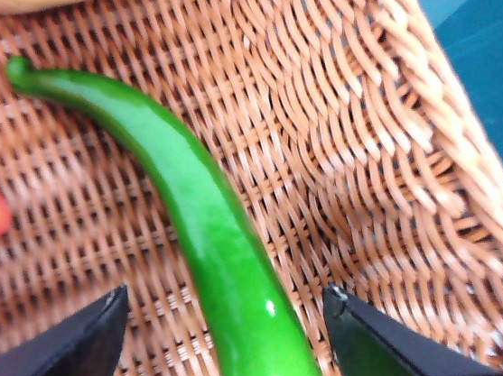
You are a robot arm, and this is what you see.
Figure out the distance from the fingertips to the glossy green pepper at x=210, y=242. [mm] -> approximately 20 millimeters
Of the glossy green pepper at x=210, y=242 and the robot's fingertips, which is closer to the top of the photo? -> the glossy green pepper at x=210, y=242
